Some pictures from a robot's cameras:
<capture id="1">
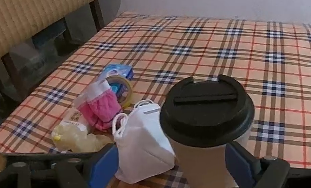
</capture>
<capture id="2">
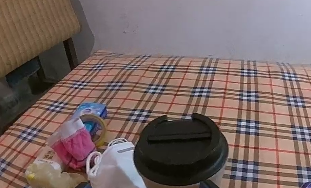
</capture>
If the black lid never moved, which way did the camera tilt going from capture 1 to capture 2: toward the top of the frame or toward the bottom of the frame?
toward the top of the frame
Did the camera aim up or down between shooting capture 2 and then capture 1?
down
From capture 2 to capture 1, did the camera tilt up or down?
down
